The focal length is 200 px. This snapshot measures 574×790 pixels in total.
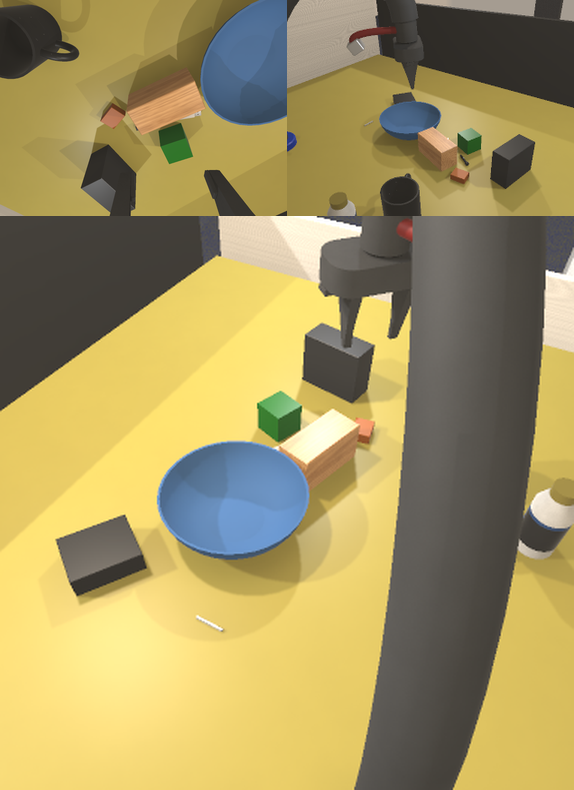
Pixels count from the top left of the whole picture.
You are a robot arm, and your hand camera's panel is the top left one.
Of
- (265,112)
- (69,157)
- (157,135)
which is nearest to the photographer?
(265,112)

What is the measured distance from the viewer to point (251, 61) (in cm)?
31.0

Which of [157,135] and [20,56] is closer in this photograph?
[20,56]

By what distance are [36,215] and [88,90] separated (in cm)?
38.7

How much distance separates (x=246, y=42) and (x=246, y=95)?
3.41 inches

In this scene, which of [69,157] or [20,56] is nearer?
[20,56]

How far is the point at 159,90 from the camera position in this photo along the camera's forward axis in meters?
0.293

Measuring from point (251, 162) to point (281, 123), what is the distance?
0.329 feet

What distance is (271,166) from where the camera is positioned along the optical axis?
428 millimetres

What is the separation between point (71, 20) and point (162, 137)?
0.768 ft

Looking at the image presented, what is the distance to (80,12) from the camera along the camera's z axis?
0.278m

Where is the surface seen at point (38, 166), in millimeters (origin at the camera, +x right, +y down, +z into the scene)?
(-220, 121, 421)

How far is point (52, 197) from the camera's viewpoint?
0.471 m

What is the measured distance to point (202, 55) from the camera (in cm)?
30.9

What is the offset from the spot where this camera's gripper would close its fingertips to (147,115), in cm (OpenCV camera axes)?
(-1.0, -2.9, 17.3)

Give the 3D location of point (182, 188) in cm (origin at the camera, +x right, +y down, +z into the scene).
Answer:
(9.0, 18.3, 46.0)

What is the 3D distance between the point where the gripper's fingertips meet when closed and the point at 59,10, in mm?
268

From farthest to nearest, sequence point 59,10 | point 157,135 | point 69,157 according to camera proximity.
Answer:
point 69,157
point 157,135
point 59,10

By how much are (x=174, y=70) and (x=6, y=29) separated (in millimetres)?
246

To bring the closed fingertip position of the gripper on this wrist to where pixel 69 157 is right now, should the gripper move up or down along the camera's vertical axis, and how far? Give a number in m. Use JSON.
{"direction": "down", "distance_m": 0.061}

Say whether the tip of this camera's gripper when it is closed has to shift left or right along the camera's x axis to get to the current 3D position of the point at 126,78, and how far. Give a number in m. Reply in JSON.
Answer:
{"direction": "left", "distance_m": 0.044}

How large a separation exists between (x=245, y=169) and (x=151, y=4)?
1.237ft

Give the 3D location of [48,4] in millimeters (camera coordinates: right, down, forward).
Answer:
(-130, -140, 273)

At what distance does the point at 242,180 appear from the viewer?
44.9 cm

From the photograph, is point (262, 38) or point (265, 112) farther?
point (265, 112)

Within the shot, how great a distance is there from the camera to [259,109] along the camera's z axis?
1.061 ft

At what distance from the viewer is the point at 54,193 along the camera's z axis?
1.524 ft
